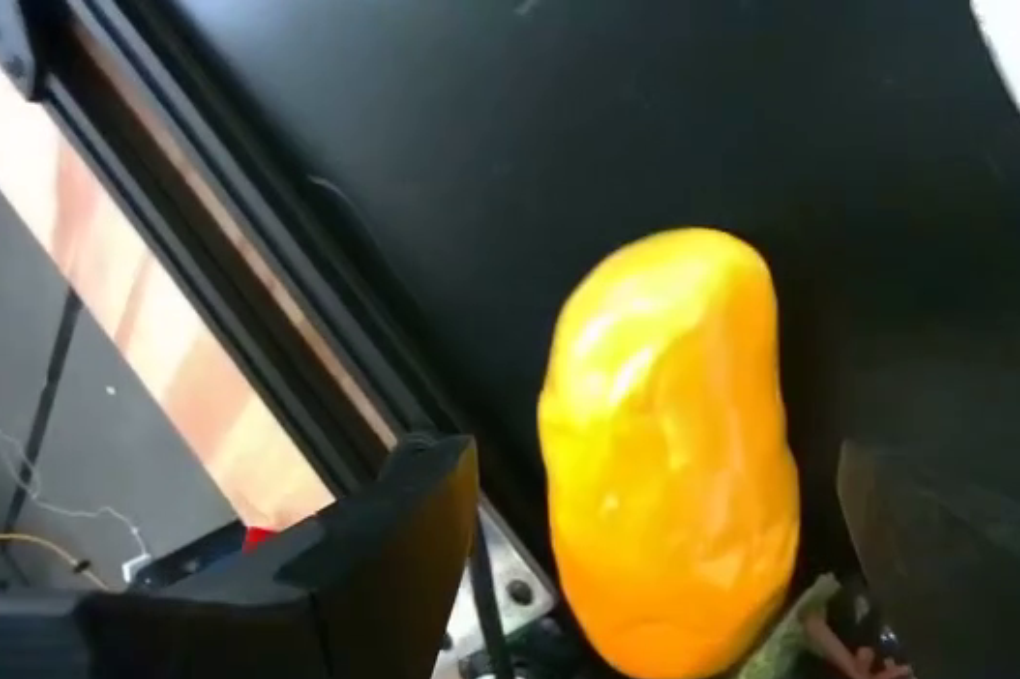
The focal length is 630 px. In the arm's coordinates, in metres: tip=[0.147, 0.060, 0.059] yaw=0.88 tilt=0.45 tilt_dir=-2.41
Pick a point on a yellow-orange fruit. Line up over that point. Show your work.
Yellow-orange fruit: at (670, 449)
Where the gripper would land: (704, 414)
Offset right in the picture ≈ -0.006 m
Offset up in the picture ≈ -0.008 m
Picture right, in the arm's axes = (cos(yaw), sin(yaw)) = (cos(0.88), sin(0.88)) = (0.637, 0.771)
Picture up, in the arm's axes = (-sin(yaw), cos(yaw)) = (-0.771, 0.637)
Move = offset right × picture right + offset up × picture up = -0.006 × (0.637, 0.771) + (-0.008) × (-0.771, 0.637) = (0.002, -0.010) m
Target = tip + move = (0.147, 0.060) + (0.002, -0.010) = (0.149, 0.050) m
Length of the move = √(0.002² + (-0.010)²) = 0.010 m
Lined up before moving (within 0.02 m)? 0.010 < 0.02, so yes
